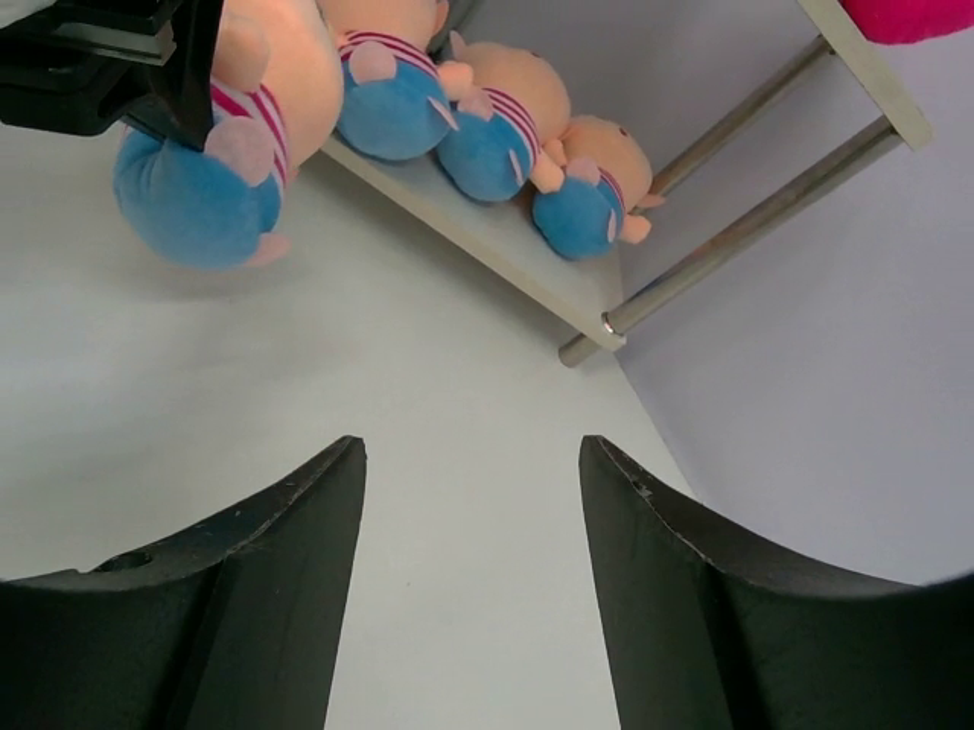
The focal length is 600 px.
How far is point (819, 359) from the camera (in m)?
0.583
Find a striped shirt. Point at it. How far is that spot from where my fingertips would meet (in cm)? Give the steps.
Where the fingertips would meet: at (471, 451), depth ≈ 14.9 cm
Striped shirt: at (506, 105), depth ≈ 49.7 cm
Forward = object depth − fingertip depth = 49.7 − 14.9 = 34.8 cm
Right of the fingertips ≈ 2.0 cm
Down from the fingertips ≈ -24.2 cm
Total distance = √(forward² + right² + down²) = √(34.8² + 2.0² + (-24.2)²) = 42.4 cm
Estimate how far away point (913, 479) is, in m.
0.544
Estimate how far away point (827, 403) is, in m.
0.583
